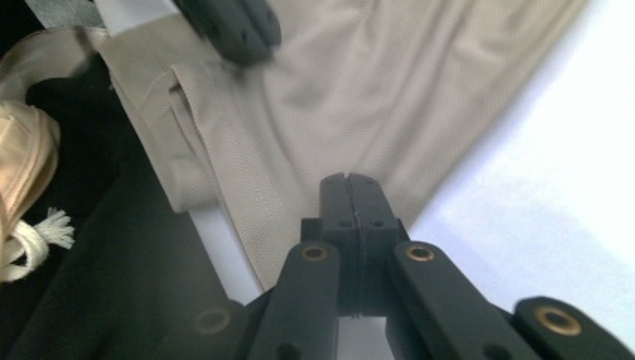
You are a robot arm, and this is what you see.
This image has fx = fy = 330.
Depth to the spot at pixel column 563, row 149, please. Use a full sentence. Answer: The camera sees the spot at pixel column 563, row 149 at a depth of 10.2 cm.
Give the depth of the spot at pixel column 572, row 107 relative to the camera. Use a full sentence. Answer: From where the picture was taken, the spot at pixel column 572, row 107 is about 10.7 cm away.
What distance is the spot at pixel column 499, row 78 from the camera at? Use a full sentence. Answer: The distance from the camera to the spot at pixel column 499, row 78 is 11.8 cm.
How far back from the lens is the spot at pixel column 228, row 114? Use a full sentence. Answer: From the lens, the spot at pixel column 228, row 114 is about 12.5 cm away.
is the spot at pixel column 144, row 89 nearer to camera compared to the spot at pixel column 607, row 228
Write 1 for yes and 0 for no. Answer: 0
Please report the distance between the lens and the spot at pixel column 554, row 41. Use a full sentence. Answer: From the viewpoint of this photo, the spot at pixel column 554, row 41 is 12.1 cm away.
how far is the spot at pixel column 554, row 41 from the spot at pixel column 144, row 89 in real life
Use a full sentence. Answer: The segment joining the spot at pixel column 144, row 89 and the spot at pixel column 554, row 41 has a length of 16.4 cm.
